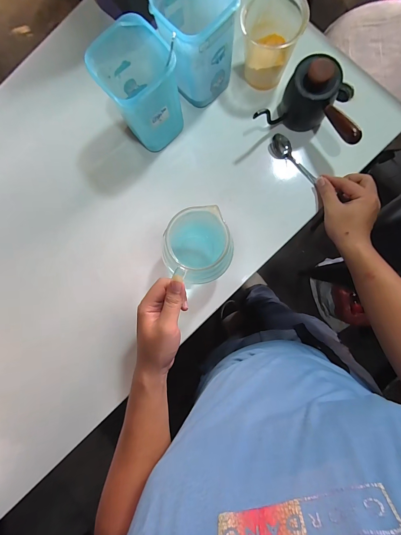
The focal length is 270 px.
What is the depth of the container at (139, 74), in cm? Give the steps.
Endpoints: (106, 29), (181, 131)
Real size ≈ 19.3 cm
Size in the image = √((181 - 106)² + (131 - 29)²) = 127 px
Depth = focal length · real size / size in the image = 270 · 19.3 / 127 = 41.0 cm
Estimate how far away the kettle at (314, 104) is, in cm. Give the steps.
Endpoints: (253, 118), (350, 119)
Real size ≈ 15.1 cm
Size in the image = √((350 - 253)² + (119 - 118)²) = 97 px
Depth = focal length · real size / size in the image = 270 · 15.1 / 97 = 42.0 cm
